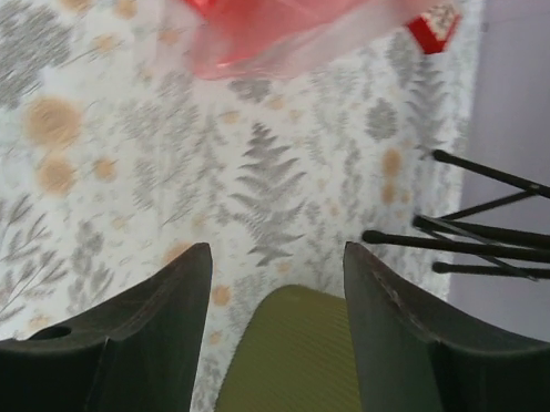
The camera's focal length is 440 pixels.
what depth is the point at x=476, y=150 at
692 millimeters.
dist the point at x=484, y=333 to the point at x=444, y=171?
631 millimeters.
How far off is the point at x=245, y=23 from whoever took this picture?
348 millimeters.
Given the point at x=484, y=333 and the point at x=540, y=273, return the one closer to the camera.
The point at x=484, y=333.
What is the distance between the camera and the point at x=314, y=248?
521 millimeters.
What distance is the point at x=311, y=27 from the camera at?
328 millimeters.
